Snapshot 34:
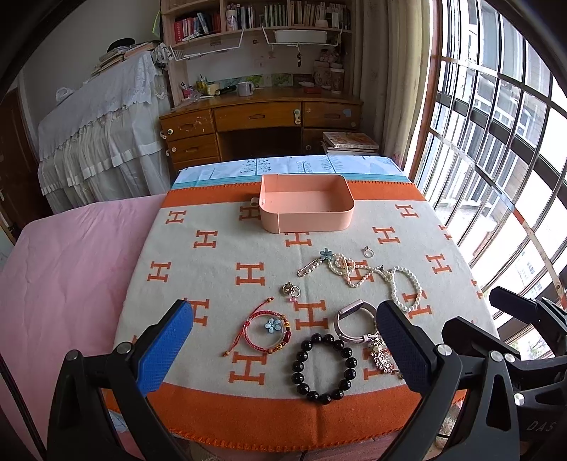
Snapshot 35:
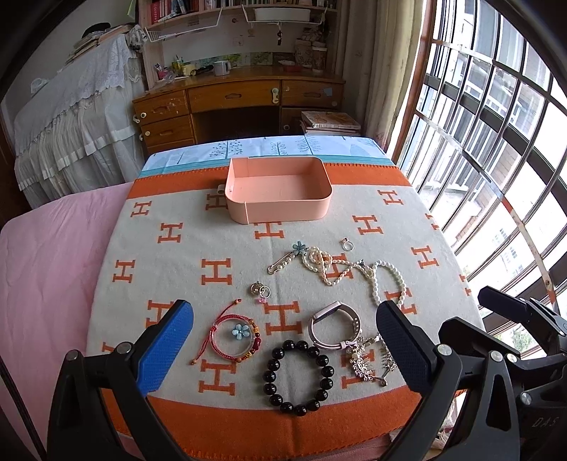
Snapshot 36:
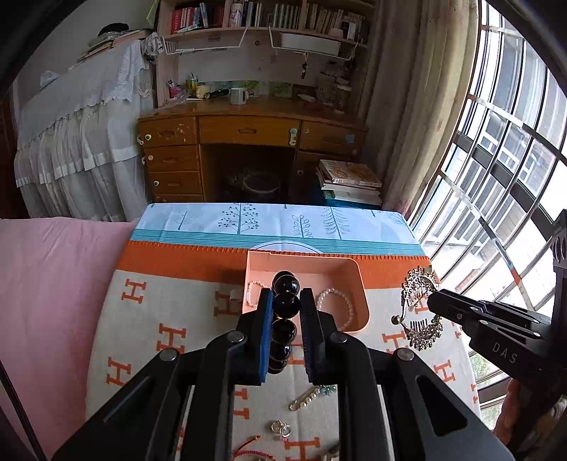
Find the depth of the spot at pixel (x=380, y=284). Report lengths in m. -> I'd say 0.370 meters.
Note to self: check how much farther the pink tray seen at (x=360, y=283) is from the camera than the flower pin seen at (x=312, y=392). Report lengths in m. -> Estimated 0.082 meters.
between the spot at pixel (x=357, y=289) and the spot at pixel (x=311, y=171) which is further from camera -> The spot at pixel (x=311, y=171) is deeper.
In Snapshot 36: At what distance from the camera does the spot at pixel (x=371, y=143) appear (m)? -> Somewhere near 0.957 meters.
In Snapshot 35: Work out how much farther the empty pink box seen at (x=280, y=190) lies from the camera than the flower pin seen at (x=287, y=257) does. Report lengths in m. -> Roughly 0.093 meters farther from the camera.
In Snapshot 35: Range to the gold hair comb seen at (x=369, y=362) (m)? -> It's about 0.229 meters away.
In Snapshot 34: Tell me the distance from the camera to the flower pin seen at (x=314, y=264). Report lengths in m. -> Roughly 0.348 meters.
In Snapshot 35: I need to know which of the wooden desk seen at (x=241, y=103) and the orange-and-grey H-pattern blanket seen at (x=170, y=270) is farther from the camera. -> The wooden desk is further.
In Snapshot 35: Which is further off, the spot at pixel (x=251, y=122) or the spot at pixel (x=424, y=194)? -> Looks like the spot at pixel (x=251, y=122).
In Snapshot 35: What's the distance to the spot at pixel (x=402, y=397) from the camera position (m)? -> Somewhere near 0.194 meters.
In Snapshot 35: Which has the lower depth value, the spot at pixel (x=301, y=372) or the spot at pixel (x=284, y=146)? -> The spot at pixel (x=301, y=372) is closer.
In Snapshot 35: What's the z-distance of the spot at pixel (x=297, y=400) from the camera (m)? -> About 0.204 meters.
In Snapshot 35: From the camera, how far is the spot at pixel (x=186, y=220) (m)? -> Depth: 0.365 meters.
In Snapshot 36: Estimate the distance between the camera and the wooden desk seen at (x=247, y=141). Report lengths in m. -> 0.978 meters or so.
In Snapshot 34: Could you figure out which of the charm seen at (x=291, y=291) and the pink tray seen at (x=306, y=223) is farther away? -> The farther one is the pink tray.
